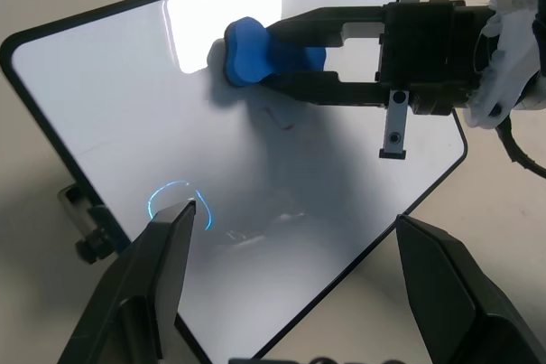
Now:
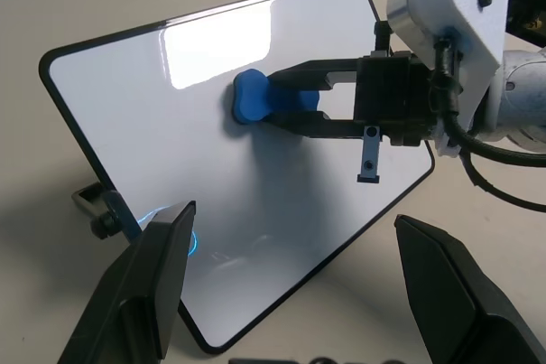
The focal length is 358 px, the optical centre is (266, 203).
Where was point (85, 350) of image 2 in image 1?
on the gripper
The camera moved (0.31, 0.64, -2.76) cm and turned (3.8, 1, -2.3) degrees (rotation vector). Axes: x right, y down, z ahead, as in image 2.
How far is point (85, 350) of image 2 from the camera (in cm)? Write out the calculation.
Match in image 1: it moves with the camera, so can't triangulate
Estimated depth ≈ 6.8 cm
